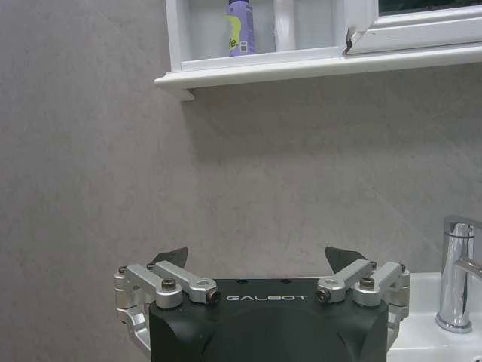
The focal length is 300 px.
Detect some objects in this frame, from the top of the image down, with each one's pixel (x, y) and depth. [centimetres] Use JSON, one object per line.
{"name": "white tube", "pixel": [284, 10], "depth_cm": 50.0}
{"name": "purple bottle", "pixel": [239, 12], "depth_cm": 48.5}
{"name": "white wall cabinet", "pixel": [333, 37], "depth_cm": 54.5}
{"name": "chrome faucet", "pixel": [459, 265], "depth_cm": 47.4}
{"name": "white sink", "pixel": [419, 338], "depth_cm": 48.6}

